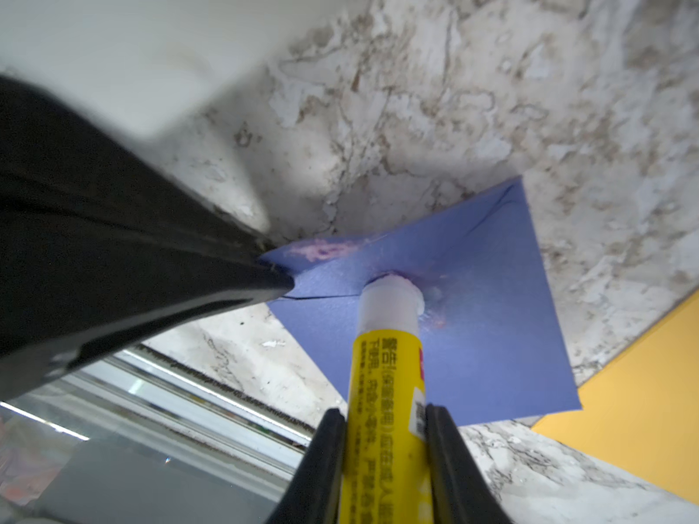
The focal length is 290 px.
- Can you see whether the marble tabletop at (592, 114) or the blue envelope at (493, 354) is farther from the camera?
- Farther: the blue envelope
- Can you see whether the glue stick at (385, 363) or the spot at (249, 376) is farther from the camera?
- Farther: the spot at (249, 376)
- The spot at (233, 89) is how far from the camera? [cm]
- Around 9.7 cm.
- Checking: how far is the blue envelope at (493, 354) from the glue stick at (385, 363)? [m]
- Looks like 0.070 m.
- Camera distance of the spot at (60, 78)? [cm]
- I'd estimate 10.9 cm.
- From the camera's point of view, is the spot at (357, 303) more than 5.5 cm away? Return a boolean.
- True
